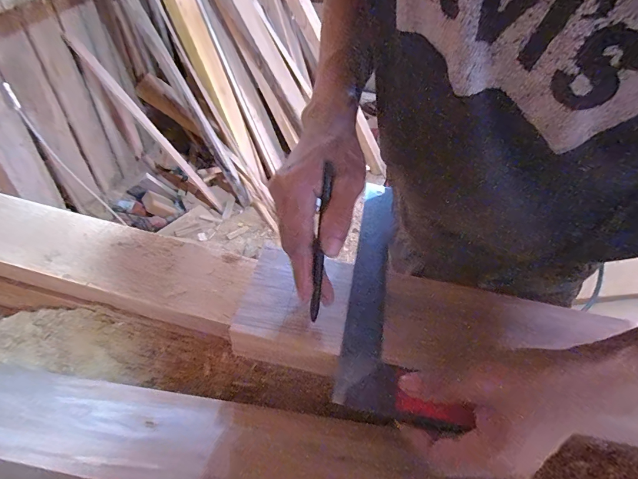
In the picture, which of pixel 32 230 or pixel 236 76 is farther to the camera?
pixel 236 76

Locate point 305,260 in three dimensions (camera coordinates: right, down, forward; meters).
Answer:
(-0.011, 0.018, 0.290)

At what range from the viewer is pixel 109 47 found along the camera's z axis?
1460 millimetres

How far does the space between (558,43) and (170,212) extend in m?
1.700

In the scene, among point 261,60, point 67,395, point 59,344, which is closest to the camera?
point 67,395

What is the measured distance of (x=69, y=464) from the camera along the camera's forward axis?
0.300m

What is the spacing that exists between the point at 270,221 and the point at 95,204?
2.473 ft

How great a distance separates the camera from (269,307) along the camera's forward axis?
0.344 m

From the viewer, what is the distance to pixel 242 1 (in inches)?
55.78

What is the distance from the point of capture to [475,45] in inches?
7.83

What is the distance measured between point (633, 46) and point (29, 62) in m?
1.556

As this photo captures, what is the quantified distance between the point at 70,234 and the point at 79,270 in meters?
0.079

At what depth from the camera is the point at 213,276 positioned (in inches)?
18.94

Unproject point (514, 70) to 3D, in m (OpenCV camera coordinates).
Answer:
(0.114, -0.098, 0.202)

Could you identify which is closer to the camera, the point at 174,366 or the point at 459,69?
the point at 459,69

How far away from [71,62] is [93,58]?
0.355 ft

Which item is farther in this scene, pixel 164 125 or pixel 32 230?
pixel 164 125

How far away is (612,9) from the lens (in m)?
0.151

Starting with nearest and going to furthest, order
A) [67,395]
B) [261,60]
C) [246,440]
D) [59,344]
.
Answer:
[246,440], [67,395], [59,344], [261,60]

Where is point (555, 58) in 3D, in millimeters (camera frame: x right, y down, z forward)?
(120, -92, 177)

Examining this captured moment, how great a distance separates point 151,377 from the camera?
42.9 cm

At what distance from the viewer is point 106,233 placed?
20.47 inches

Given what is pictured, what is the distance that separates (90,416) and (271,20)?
5.615 feet
